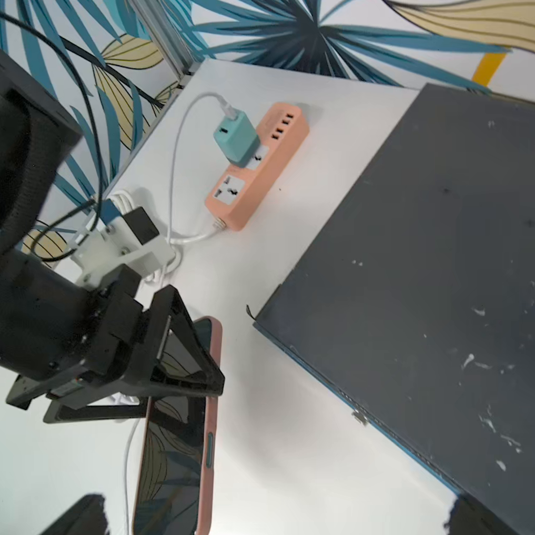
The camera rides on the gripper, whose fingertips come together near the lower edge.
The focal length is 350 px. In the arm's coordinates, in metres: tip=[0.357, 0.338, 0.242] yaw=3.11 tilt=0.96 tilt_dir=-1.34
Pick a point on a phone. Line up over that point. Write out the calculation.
Phone: pixel (173, 509)
Spot straight below the gripper: (374, 502)
Gap right in the image ≈ -0.113 m
Gap up in the image ≈ -0.005 m
Image right, in the arm's axes = (cos(yaw), sin(yaw)) = (cos(3.11), sin(3.11)) = (-1.000, 0.032)
Image up, in the arm's axes = (-sin(yaw), cos(yaw)) = (-0.032, -1.000)
Move = gap right · image right + gap up · image up = -0.113 · (-1.000, 0.032) + (-0.005) · (-0.032, -1.000) = (0.113, 0.001) m
Target = tip + move = (0.357, 0.338) + (0.113, 0.001) = (0.470, 0.339) m
Distance to move = √(0.113² + 0.001²) = 0.113 m
Already lined up (within 0.02 m)? 0.113 ≥ 0.02, so no
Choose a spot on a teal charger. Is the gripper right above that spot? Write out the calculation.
Teal charger: pixel (236, 137)
Spot straight below the gripper: (374, 502)
Gap right in the image ≈ -0.107 m
Gap up in the image ≈ 0.344 m
Image right, in the arm's axes = (cos(yaw), sin(yaw)) = (cos(3.11), sin(3.11)) = (-1.000, 0.032)
Image up, in the arm's axes = (-sin(yaw), cos(yaw)) = (-0.032, -1.000)
Move = gap right · image right + gap up · image up = -0.107 · (-1.000, 0.032) + 0.344 · (-0.032, -1.000) = (0.096, -0.347) m
Target = tip + move = (0.357, 0.338) + (0.096, -0.347) = (0.453, -0.009) m
Distance to move = √(0.096² + (-0.347)²) = 0.360 m
Lined up (within 0.02 m)? 0.360 ≥ 0.02, so no
